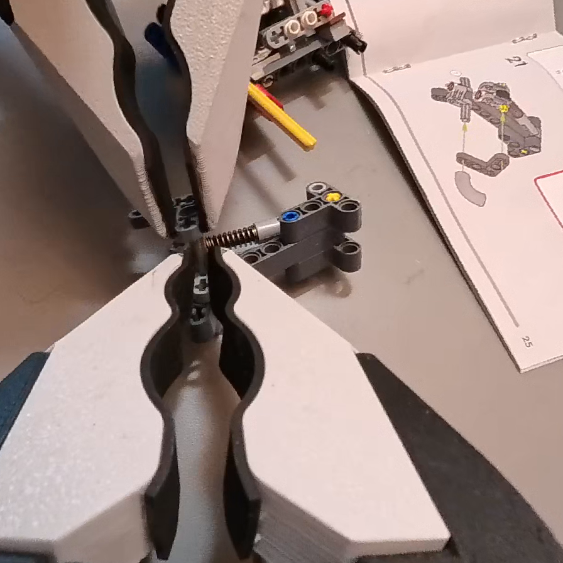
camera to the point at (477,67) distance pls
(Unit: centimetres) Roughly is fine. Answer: 24 centimetres
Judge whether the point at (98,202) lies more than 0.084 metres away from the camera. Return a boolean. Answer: true
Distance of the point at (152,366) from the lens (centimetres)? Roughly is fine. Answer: 9 centimetres
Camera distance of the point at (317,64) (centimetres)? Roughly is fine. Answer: 21 centimetres
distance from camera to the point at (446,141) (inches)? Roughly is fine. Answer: 8 inches
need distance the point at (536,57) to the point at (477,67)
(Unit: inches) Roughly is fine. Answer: 1 inch
